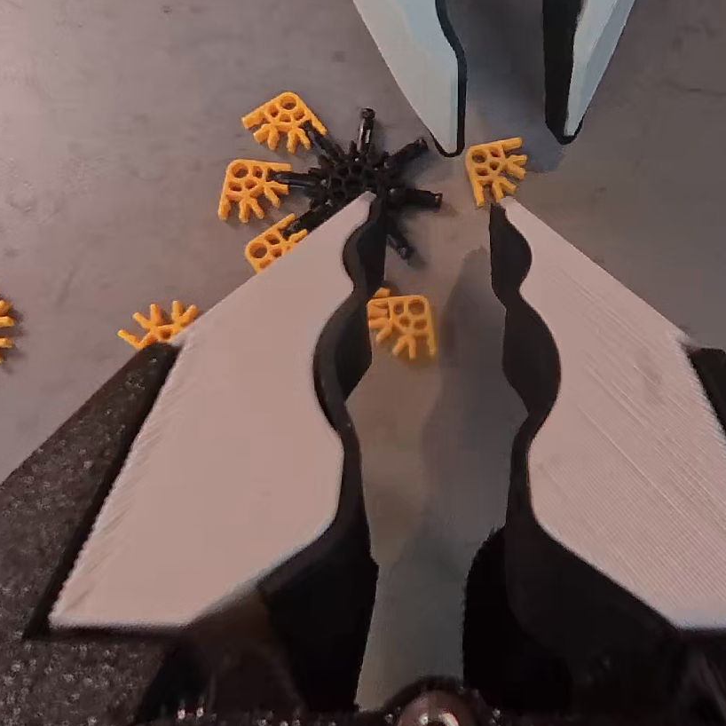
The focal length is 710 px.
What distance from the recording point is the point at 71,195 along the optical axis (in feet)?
0.562

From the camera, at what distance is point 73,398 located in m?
0.164

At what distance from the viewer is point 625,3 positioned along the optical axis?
0.436ft

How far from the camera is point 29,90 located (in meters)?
0.176

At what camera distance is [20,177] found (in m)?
0.172
